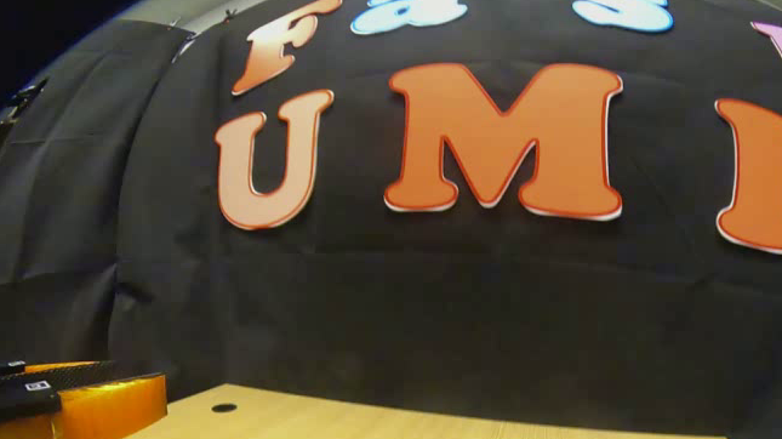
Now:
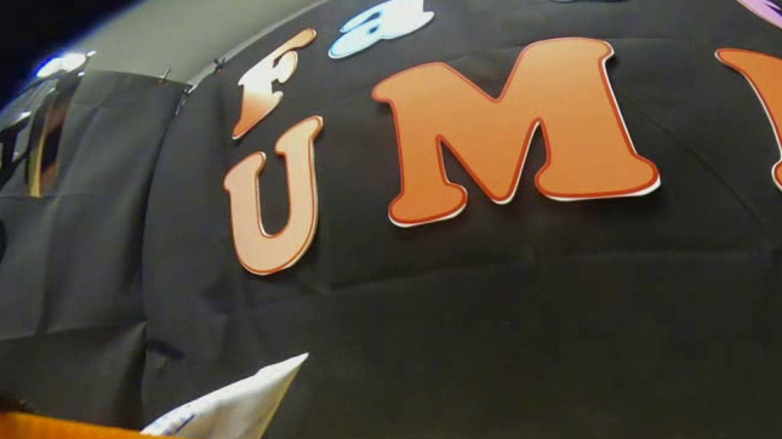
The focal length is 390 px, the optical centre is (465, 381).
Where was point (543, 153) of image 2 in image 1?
[531, 170]
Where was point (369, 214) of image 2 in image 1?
[364, 191]
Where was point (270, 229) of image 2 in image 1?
[261, 188]
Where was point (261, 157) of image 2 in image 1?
[261, 117]
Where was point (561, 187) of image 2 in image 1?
[539, 202]
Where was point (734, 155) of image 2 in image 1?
[690, 197]
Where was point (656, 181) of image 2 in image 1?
[618, 210]
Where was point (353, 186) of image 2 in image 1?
[353, 163]
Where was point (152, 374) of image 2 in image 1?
[120, 315]
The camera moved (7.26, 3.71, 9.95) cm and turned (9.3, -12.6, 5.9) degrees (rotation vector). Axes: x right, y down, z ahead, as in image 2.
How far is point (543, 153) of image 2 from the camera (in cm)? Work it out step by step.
In image 1: (531, 170)
Lens distortion: too large to triangulate
Depth by eye ≈ 38.2 cm
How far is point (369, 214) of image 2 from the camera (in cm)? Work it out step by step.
In image 1: (364, 191)
Lens distortion: too large to triangulate
Depth by eye ≈ 49.7 cm
